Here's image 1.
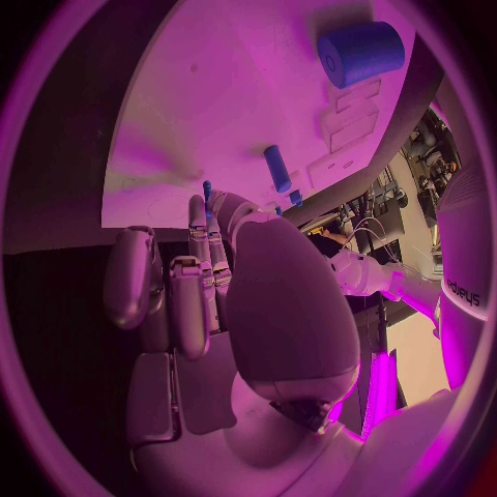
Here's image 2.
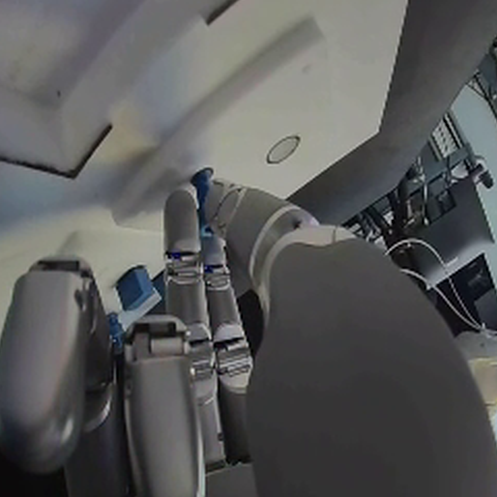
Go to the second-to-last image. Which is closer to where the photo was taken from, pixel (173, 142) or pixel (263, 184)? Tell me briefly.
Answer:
That's pixel (173, 142).
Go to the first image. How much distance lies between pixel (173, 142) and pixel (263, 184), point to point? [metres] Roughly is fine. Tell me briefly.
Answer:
Looks like 0.15 m.
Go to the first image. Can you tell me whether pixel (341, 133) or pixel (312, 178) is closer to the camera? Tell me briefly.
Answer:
Pixel (341, 133) is nearer the lens.
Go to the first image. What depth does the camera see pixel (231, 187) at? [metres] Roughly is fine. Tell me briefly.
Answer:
0.19 m from the camera.
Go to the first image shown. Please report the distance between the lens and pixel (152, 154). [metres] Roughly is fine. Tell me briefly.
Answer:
The camera is 0.09 m from pixel (152, 154).
